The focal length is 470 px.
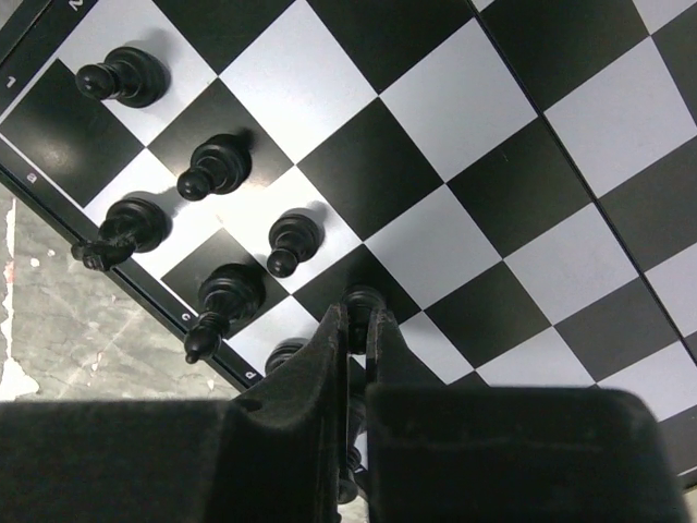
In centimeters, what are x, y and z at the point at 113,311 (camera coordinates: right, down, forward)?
(-9.2, 2.0, 19.3)

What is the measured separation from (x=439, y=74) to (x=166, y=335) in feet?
0.474

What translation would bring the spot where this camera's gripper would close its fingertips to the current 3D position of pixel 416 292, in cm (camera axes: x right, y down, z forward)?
(1.7, -0.8, 0.6)

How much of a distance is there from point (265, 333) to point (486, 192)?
0.293ft

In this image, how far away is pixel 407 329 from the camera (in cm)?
16.2

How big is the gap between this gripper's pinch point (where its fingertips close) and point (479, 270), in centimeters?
3.9

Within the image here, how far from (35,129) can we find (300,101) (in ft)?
0.262

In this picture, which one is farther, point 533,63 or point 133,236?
point 133,236

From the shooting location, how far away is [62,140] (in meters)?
0.146

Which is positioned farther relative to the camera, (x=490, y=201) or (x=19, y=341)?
(x=19, y=341)

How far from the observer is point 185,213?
152 millimetres

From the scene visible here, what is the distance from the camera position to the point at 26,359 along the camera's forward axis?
209 millimetres

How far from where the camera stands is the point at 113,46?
0.132 metres

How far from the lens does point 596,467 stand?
0.030 m

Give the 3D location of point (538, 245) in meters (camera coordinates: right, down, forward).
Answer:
(0.059, -0.005, 0.143)

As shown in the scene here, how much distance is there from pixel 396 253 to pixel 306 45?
65 mm

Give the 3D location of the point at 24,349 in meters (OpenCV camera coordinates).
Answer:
(-0.135, 0.037, 0.207)

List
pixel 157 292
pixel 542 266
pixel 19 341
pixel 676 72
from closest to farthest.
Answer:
pixel 676 72 < pixel 542 266 < pixel 157 292 < pixel 19 341

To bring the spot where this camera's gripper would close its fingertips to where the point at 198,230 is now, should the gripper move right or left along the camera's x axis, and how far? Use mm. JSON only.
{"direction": "left", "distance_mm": 53}

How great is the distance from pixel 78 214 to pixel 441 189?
0.115m

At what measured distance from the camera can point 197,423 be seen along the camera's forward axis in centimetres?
3.4

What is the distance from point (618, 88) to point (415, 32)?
0.057 meters

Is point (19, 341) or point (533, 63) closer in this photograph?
point (533, 63)

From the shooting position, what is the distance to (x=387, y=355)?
0.334 feet

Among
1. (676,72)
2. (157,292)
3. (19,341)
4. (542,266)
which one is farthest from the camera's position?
(19,341)

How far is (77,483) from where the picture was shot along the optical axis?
3.2 cm

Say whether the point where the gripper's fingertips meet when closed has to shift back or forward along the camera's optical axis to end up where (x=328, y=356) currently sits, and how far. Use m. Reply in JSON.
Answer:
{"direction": "back", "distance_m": 0.047}
